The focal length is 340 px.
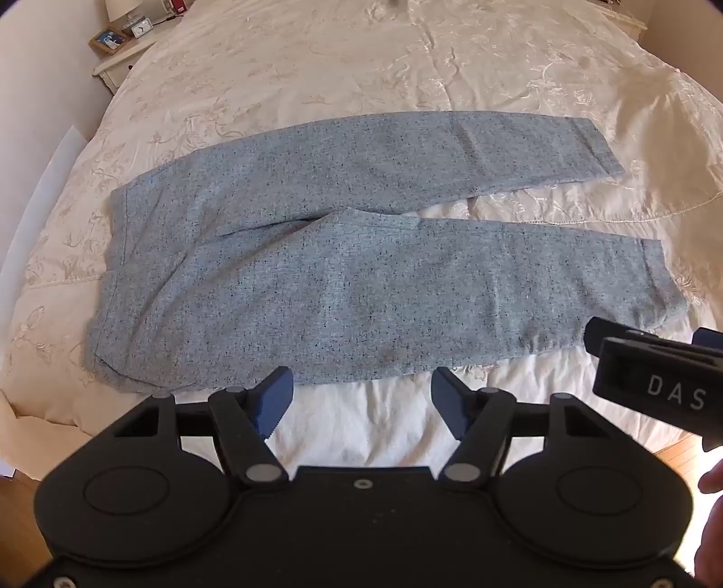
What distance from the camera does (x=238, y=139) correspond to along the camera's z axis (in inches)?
18.28

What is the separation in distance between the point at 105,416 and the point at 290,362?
28.4cm

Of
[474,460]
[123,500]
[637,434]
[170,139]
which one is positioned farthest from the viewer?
[170,139]

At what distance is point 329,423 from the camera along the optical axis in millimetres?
321

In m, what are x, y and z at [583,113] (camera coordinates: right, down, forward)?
(0.388, -0.328, 0.444)

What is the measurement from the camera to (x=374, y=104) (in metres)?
0.467

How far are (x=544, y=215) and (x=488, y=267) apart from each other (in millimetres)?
114

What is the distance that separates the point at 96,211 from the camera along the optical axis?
444 millimetres

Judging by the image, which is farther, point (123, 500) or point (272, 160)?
point (272, 160)

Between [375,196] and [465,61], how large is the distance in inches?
14.92

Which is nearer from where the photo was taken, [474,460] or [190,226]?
[474,460]

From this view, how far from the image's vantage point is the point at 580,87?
46.8 centimetres

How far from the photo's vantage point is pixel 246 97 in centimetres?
51.1

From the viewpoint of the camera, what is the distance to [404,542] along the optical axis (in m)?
0.043

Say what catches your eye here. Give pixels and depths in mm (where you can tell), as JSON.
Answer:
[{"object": "bedside table", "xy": [117, 69]}, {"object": "cream bedspread", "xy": [361, 68], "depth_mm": 512}]

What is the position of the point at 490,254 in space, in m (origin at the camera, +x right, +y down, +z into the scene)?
(0.143, -0.049, 0.371)

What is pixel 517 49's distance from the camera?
521mm

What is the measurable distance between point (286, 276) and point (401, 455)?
0.754 feet
